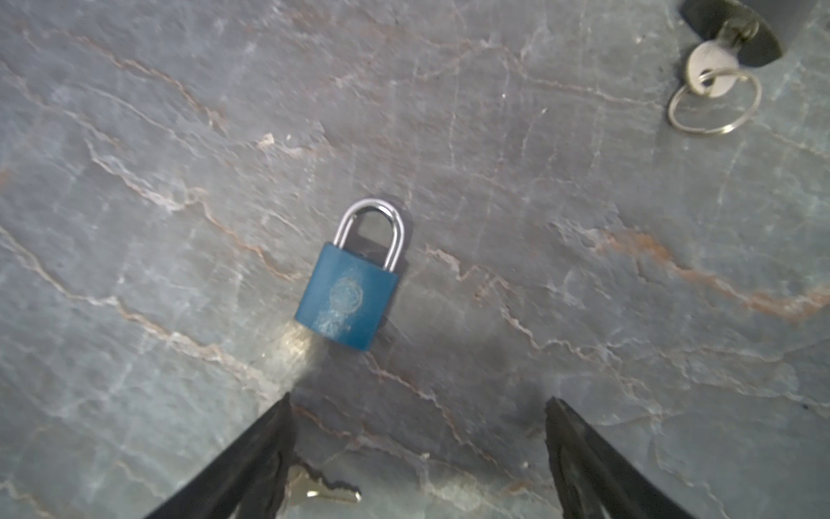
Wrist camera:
**Question:** Which side of the image would the blue padlock move toward on its way to the black lock, the left or the right?
**Answer:** Right.

**Question:** To drag the blue padlock across to the black lock, does it go up or down in the image?
**Answer:** Up.

**Question:** Looking at this image, is the blue padlock narrow enough for a gripper whose fingers open to 6 centimeters?
**Answer:** Yes.

